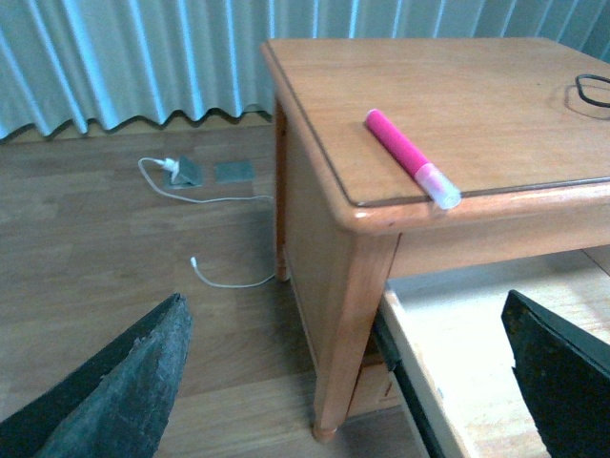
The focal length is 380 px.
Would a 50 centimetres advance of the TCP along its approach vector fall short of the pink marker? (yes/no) No.
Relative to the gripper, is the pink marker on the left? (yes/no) No.
